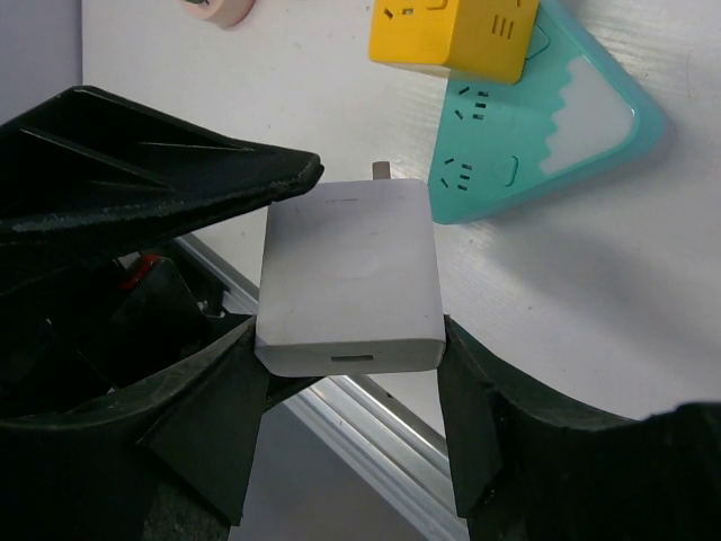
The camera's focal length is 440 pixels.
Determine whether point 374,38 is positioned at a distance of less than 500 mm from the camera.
Yes
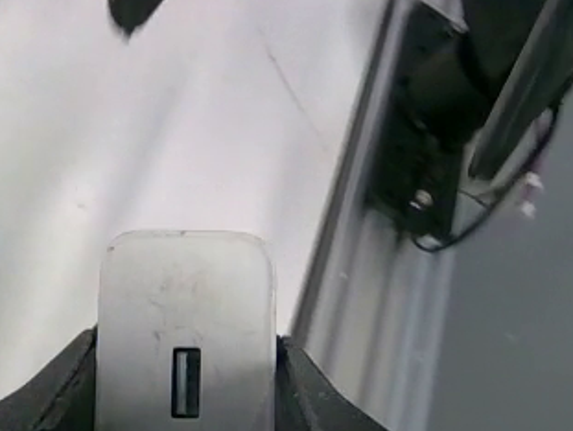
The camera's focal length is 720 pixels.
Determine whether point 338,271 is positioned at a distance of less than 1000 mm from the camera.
Yes
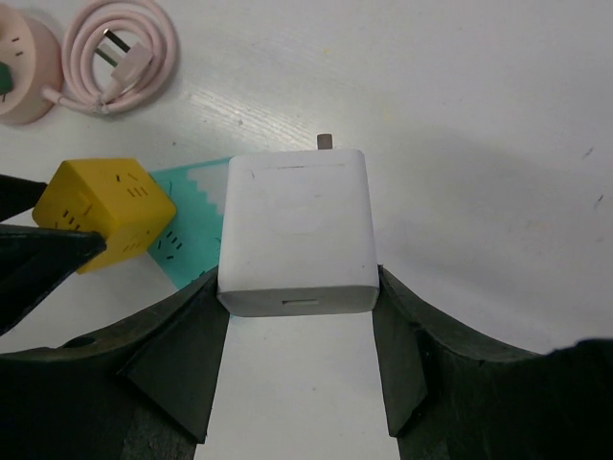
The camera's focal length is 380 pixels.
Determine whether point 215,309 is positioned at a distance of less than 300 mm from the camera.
Yes
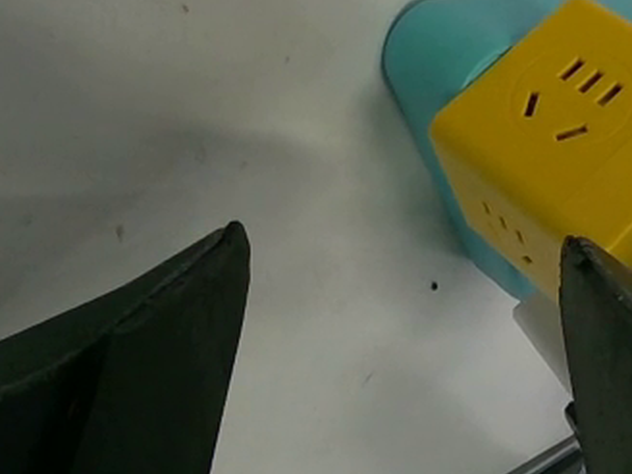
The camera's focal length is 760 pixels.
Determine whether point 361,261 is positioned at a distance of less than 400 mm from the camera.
Yes
